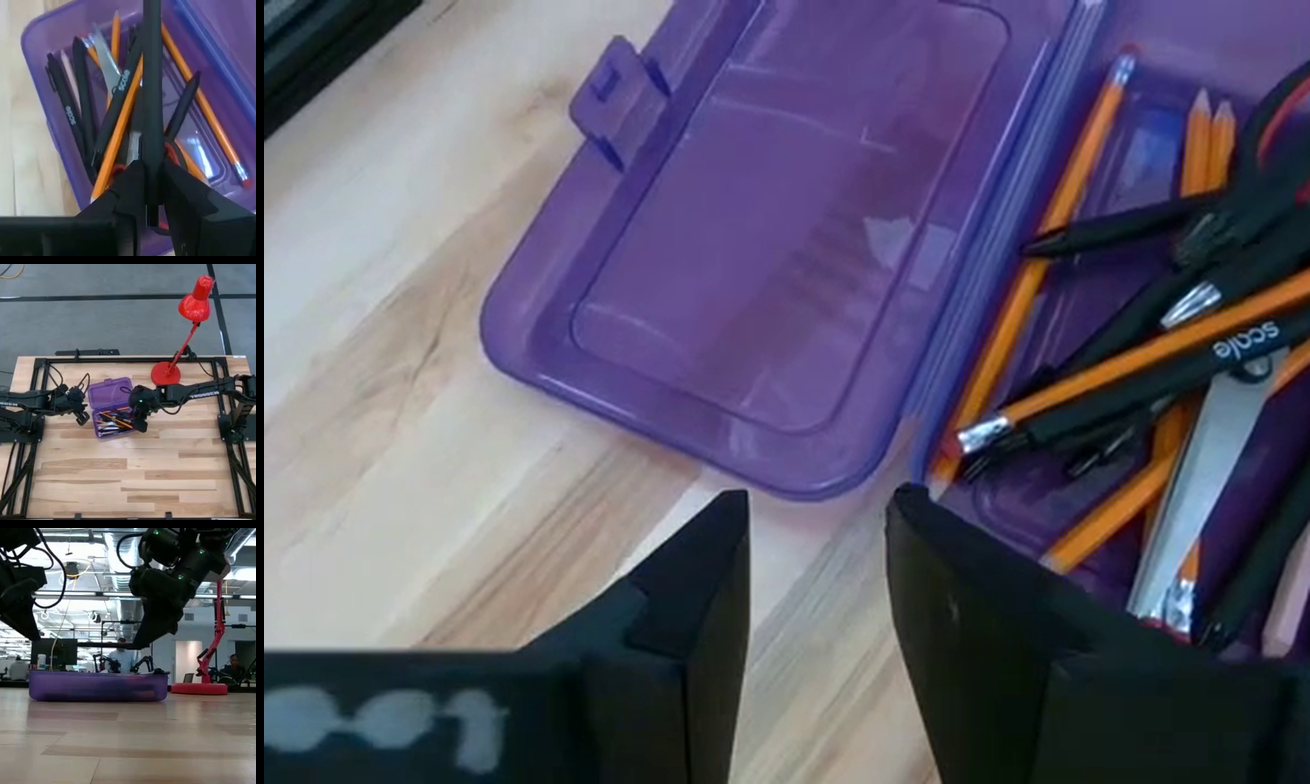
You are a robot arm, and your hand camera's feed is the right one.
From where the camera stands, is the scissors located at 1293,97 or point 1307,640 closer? Point 1307,640.
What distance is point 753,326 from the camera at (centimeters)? 23.6 centimeters.
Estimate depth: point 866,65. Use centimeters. 26.7 centimeters.
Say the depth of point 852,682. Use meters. 0.201 meters.
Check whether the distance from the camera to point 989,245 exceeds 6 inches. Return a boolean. True
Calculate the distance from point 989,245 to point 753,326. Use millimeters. 81 millimeters.
